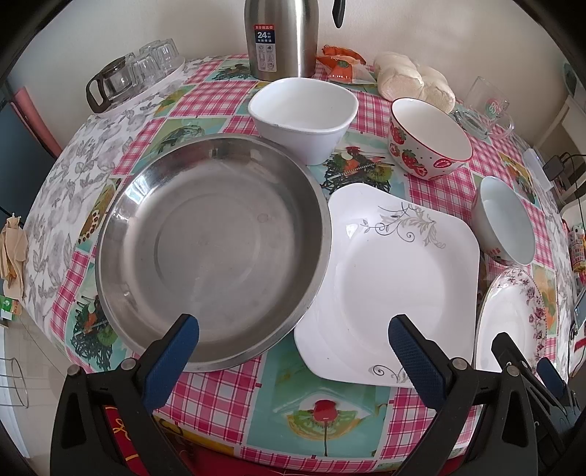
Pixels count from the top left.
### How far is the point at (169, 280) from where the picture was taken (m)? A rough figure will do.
0.19 m

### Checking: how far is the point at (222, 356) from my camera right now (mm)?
144 mm

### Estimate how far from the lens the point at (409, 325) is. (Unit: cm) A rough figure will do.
9 cm

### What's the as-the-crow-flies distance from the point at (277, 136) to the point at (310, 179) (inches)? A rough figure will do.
2 in

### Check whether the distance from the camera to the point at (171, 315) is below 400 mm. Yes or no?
Yes

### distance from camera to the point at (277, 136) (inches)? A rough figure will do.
8 in

